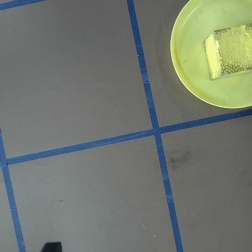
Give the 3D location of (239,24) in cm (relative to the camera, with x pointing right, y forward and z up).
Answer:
(17.2, 47.2, 15.4)

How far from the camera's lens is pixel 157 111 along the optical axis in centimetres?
48.1

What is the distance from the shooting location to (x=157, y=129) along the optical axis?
481 mm

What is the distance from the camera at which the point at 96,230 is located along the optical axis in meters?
0.487

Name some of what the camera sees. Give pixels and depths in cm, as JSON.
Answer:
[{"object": "yellow block", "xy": [235, 49], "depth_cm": 41.2}]

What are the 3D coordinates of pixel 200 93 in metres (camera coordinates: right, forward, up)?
(0.112, 0.468, 0.050)

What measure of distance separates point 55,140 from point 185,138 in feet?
0.659

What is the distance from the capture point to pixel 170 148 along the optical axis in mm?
481

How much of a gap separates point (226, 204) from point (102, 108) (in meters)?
0.242

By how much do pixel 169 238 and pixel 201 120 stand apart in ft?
0.624

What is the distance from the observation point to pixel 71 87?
485 mm

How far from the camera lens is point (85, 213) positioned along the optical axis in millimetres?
488

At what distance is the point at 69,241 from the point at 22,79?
0.863ft

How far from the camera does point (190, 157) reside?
0.480m

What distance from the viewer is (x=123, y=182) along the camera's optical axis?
0.484 m
